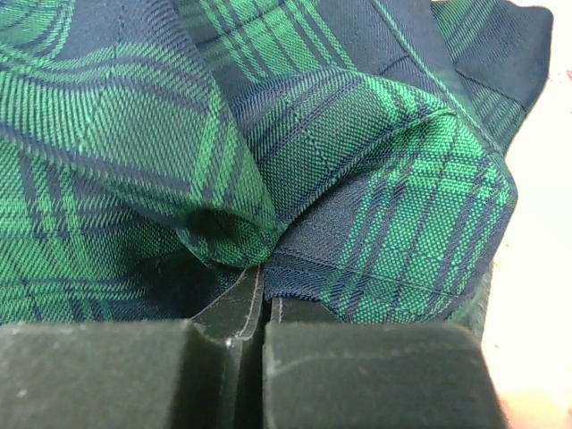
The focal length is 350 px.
In this picture, how far from the camera is pixel (468, 172)? Report lengths in inches. -> Approx. 3.7 in.
What is the distance between the camera and pixel (29, 169)? Report lengths in inches. -> Approx. 3.6 in.
For this image, is pixel (6, 268) less than 2 in away from the camera? Answer yes or no. -> No.
What's the range from the camera to pixel (139, 239)? Report lengths in inches. -> Approx. 4.0 in.
What is the distance between the camera and pixel (231, 65)? Report lengths in inches. -> Approx. 5.1 in.
If I'm looking through this camera, how far away is pixel (516, 301)? Report lengths in inches. -> Approx. 7.5 in.
Depth of pixel (500, 285) from the viewer? Report lengths in inches. -> Approx. 7.6 in.
